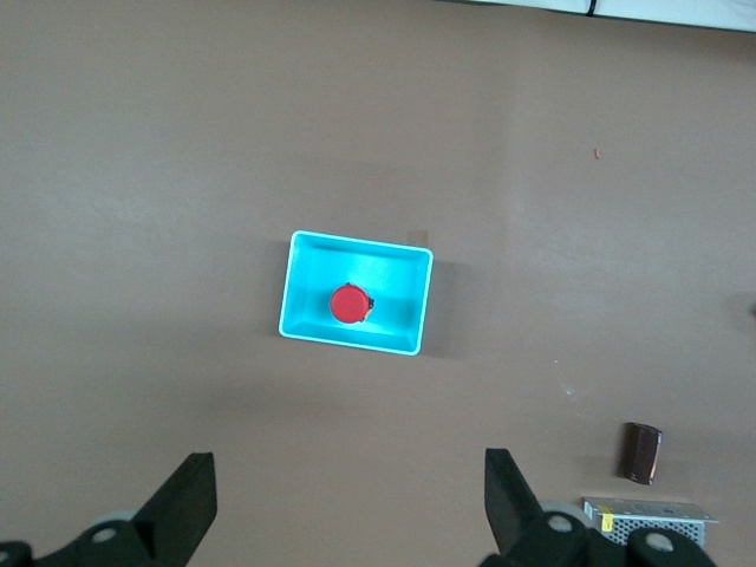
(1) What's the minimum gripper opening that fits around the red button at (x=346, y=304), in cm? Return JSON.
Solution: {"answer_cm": 4.0}
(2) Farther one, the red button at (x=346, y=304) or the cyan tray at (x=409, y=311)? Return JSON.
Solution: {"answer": "cyan tray"}
